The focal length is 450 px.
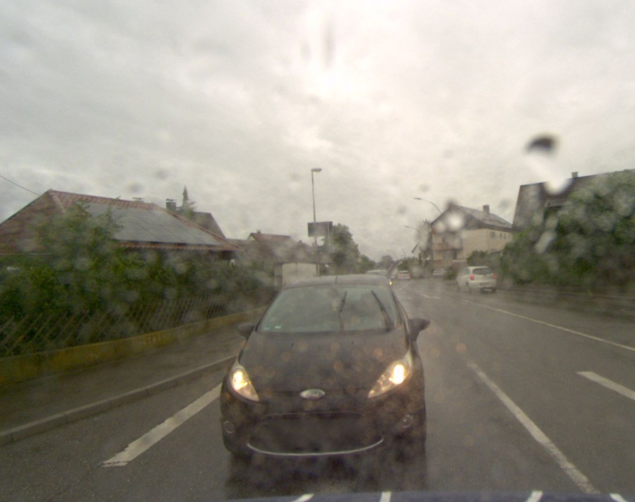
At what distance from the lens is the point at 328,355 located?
3.93m

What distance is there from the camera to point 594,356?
23.2 ft

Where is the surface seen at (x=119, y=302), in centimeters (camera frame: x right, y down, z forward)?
(-348, 96, 879)

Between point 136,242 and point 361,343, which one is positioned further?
point 136,242

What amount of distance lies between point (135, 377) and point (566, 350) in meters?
7.45

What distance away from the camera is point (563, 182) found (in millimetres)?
37734

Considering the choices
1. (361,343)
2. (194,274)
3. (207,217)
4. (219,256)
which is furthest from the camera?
(207,217)

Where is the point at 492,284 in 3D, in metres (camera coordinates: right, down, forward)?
(9.72, 1.81, 23.17)

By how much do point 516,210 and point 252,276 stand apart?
30.9 metres

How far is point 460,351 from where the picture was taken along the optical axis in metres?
8.16

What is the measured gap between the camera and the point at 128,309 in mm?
9266

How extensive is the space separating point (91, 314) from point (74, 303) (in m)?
0.32

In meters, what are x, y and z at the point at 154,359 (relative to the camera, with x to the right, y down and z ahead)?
(-3.01, 2.09, 9.09)

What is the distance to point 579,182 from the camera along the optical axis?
3668 cm

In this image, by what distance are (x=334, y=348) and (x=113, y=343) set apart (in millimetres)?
5800

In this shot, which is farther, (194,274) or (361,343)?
(194,274)

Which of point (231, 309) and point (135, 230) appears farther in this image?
point (135, 230)

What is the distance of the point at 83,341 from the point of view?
7.97m

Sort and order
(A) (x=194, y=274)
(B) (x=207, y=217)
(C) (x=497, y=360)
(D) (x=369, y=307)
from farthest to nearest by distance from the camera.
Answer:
(B) (x=207, y=217), (A) (x=194, y=274), (C) (x=497, y=360), (D) (x=369, y=307)

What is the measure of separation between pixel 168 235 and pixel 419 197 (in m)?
37.5

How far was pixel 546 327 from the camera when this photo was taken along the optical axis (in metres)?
10.3

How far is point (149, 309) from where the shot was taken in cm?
997

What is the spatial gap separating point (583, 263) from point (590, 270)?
545mm
